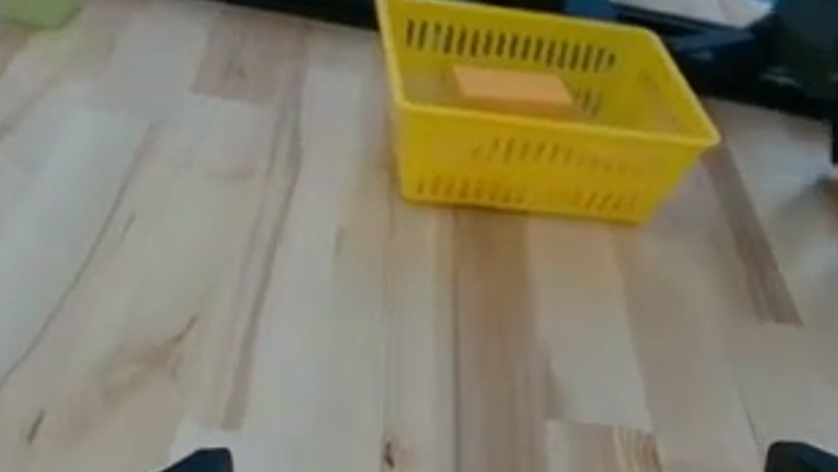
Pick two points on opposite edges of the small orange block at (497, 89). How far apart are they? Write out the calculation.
Physical size ≈ 5.9 cm
Opposite edges: (457, 84), (570, 98)
Size in the image = √((570 - 457)² + (98 - 84)²) = 114 px
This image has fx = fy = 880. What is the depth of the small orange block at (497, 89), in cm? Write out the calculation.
Depth = focal length × physical size / size in the image = 880 × 5.9 / 114 = 45.5 cm
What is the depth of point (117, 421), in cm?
29.5
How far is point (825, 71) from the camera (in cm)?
40.5
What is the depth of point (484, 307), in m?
0.372
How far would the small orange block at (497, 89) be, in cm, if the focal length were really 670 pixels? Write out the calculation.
Depth = focal length × physical size / size in the image = 670 × 5.9 / 114 = 34.7 cm
